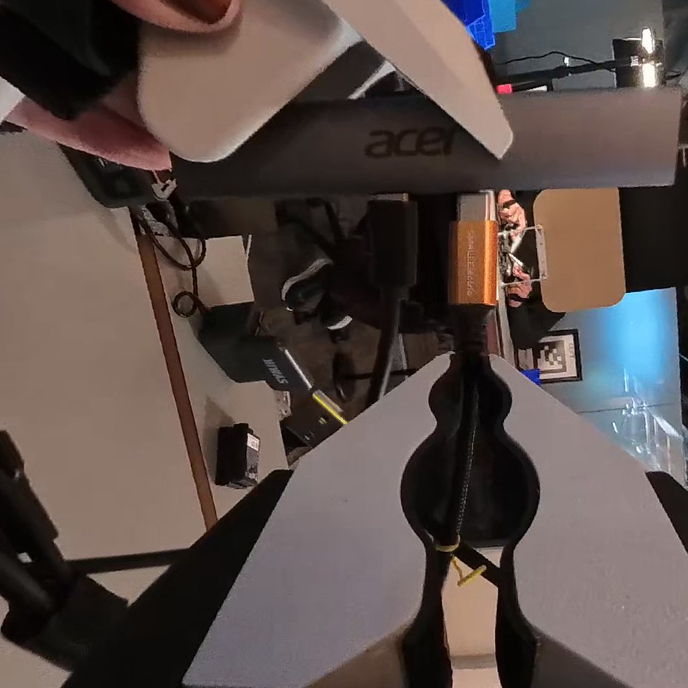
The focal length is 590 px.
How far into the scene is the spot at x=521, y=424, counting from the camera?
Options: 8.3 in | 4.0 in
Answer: 4.0 in
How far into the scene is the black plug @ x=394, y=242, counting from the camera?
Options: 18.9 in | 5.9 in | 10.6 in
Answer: 5.9 in
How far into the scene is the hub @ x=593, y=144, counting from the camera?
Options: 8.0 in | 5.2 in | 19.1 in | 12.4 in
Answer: 5.2 in
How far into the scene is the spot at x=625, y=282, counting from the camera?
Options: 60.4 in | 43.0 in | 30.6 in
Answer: 60.4 in
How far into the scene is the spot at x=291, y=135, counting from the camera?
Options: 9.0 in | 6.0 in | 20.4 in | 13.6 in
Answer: 6.0 in
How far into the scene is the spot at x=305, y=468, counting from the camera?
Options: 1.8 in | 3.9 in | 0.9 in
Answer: 3.9 in
